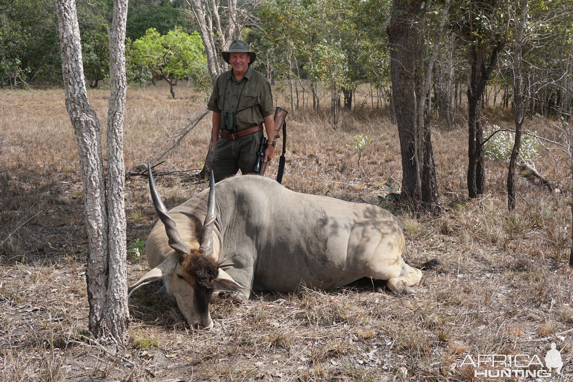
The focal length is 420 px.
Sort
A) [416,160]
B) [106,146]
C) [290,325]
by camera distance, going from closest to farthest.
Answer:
[106,146]
[290,325]
[416,160]

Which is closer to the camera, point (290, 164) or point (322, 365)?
point (322, 365)

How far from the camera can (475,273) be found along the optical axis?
4.63 m

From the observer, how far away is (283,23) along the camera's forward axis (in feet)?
55.3

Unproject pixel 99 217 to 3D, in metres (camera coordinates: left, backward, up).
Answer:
(1.37, -3.06, -0.19)

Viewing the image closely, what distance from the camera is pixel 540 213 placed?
19.1 feet

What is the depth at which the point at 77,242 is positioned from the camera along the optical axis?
5.34m

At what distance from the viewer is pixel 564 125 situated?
9617 millimetres

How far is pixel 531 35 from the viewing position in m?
6.14

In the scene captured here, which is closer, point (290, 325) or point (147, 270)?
point (290, 325)

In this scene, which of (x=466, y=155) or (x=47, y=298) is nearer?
(x=47, y=298)

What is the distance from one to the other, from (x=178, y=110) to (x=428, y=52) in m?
13.4

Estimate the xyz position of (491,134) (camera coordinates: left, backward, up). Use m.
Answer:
(-3.11, -6.32, 0.85)

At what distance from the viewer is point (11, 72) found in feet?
90.9

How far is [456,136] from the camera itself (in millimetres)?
12727

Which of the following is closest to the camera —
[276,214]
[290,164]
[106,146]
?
[106,146]

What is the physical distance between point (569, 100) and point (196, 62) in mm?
19204

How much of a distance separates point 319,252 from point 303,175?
446cm

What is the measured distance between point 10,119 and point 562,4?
1522cm

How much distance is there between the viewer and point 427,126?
6.27m

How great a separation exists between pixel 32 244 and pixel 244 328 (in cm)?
325

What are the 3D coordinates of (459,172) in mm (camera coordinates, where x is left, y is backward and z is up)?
(-3679, -8859, 389)

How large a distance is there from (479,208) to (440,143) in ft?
18.6
